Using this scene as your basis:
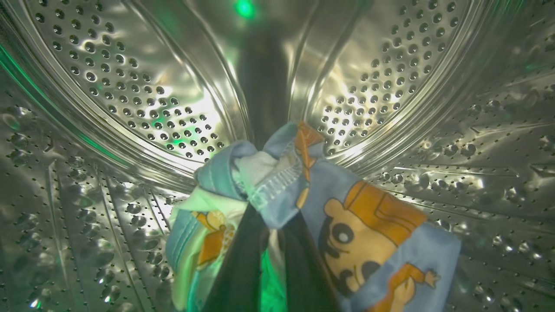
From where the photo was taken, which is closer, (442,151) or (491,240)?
(491,240)

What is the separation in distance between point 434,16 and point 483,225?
0.694 feet

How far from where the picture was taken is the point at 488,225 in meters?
0.17

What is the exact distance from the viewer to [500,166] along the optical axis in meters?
0.18

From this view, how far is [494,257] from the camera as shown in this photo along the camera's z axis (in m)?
0.16

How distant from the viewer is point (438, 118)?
0.24m

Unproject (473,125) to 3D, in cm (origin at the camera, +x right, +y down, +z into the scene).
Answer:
(20.2, -2.6, 20.7)

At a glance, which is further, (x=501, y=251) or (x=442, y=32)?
(x=442, y=32)

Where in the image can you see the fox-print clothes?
[368,234]

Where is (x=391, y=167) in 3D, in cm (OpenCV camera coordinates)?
(15.1, 2.1, 27.3)

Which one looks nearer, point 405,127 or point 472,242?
point 472,242

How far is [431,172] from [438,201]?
33 millimetres

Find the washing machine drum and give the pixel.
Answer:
[130, 87]

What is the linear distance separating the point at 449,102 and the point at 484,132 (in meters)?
0.05

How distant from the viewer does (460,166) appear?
21.0 cm

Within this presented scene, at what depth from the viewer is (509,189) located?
168mm

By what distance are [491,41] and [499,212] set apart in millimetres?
161

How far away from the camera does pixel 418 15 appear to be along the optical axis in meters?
0.22

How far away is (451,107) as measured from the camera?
22.7cm
